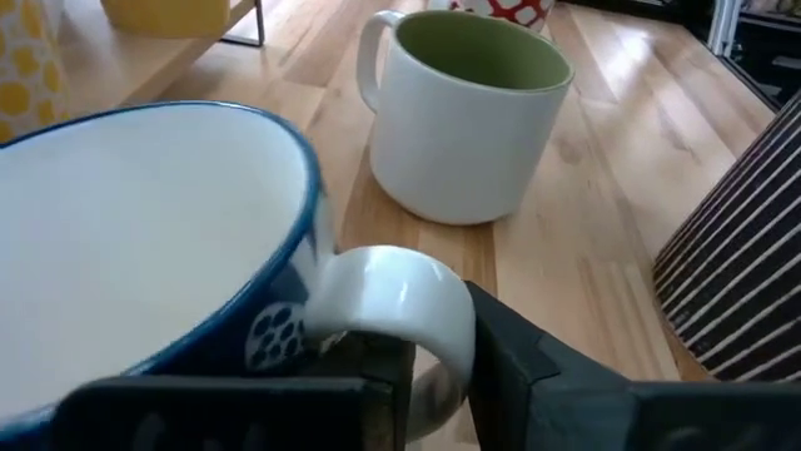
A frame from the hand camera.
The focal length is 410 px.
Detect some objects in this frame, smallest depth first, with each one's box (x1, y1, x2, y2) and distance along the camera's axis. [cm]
1. white mug: [357, 11, 573, 224]; 17.8 cm
2. wooden stand: [59, 0, 260, 115]; 22.0 cm

